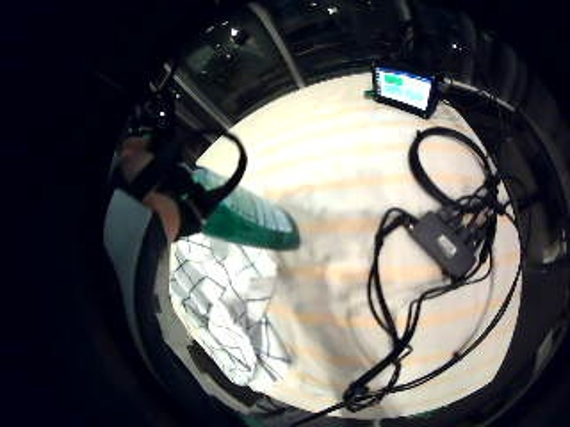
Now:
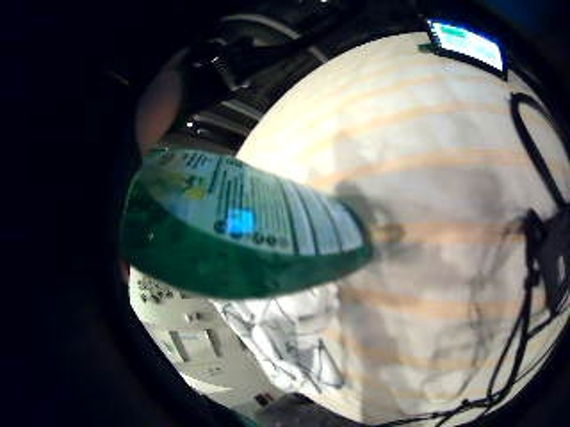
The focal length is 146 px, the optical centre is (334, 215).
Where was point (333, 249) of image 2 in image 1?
[273, 227]
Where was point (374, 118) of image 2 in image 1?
[313, 152]
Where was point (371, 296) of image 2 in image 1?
[299, 270]
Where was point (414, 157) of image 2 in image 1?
[330, 182]
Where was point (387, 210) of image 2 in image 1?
[309, 214]
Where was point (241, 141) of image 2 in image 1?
[203, 144]
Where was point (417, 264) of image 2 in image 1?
[326, 246]
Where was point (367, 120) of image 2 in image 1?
[308, 153]
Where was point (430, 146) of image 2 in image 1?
[342, 175]
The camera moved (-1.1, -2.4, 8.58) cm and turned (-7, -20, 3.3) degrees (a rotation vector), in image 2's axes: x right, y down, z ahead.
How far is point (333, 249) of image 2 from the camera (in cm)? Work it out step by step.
In image 1: (273, 227)
Lens distortion: small
With the camera's turn undone = (273, 227) rotated by (7, 20, -3.3) degrees = (328, 211)
Parallax in y = 211 - 249 = -38 px
Pixels from centre = 211 - 215 = -4 px
Depth = (focal length · move down - pixels from centre · move ahead) / parallax = (146 · (-2.4) - (-4) · 8.58) / (-38) = (-350.4 - (-34.32)) / (-38) = -316.08 / (-38) = 8.3 cm
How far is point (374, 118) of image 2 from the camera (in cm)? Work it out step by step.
In image 1: (313, 152)
Lens distortion: too large to triangulate
Estimated depth ≈ 15.8 cm
